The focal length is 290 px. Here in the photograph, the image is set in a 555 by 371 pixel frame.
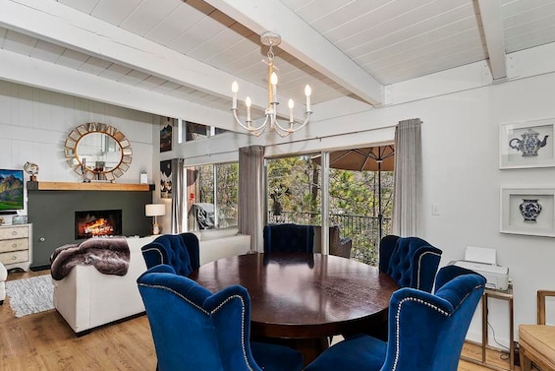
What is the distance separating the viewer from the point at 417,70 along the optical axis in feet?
9.39

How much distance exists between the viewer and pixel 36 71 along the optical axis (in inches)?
105

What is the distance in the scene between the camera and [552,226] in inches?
90.8

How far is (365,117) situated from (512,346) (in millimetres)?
2497

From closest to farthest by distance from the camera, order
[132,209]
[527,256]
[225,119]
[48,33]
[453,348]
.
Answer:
[453,348], [48,33], [527,256], [225,119], [132,209]

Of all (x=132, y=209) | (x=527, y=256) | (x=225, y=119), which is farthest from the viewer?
(x=132, y=209)

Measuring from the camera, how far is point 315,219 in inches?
163

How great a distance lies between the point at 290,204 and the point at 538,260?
290 cm

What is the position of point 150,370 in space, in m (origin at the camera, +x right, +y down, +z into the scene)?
(-0.96, 1.40, 2.20)

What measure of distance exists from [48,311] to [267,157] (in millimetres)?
3331

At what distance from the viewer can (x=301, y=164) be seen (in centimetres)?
433

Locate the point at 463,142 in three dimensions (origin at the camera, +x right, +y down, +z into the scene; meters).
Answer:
(1.76, -0.41, 2.75)

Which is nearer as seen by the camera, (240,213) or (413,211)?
(413,211)

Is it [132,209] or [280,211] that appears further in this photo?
[132,209]

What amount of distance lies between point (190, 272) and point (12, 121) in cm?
530

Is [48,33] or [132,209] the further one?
[132,209]

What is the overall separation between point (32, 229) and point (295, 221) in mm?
4703

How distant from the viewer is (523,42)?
2.34 meters

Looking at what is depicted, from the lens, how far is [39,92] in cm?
554

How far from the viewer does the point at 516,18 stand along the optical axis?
2013mm

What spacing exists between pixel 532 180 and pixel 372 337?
6.35 ft

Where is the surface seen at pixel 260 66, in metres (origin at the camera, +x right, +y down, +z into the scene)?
(-0.16, -1.11, 2.76)

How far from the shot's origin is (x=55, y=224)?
550 centimetres
